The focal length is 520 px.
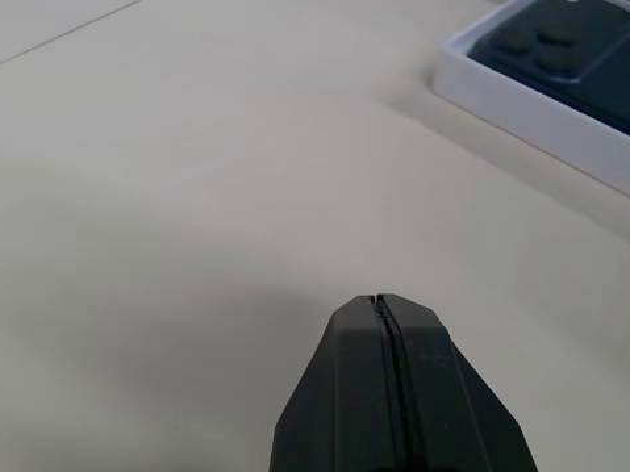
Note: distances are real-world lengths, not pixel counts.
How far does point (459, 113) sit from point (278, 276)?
10.3 centimetres

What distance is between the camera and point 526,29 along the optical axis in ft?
0.681

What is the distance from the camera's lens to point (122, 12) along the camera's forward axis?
0.243 m

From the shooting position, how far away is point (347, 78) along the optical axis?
21.2cm

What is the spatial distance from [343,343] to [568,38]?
184mm

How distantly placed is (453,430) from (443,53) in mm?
172

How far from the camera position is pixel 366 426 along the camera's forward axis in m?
0.060

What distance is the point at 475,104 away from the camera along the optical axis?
0.657 ft

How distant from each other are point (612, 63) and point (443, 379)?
180 millimetres

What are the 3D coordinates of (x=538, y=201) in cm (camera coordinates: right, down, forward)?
(7.5, -1.1, 17.3)

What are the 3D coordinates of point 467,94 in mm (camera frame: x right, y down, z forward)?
(59, -54, 201)

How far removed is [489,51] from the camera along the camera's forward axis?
0.199m

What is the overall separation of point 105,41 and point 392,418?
221 millimetres

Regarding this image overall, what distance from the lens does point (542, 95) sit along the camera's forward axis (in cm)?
18.3

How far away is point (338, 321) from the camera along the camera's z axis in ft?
0.259

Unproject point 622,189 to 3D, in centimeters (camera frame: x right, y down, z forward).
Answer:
(10.7, -1.6, 17.7)

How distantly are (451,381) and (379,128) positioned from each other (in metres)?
0.142

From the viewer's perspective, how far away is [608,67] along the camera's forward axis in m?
0.192
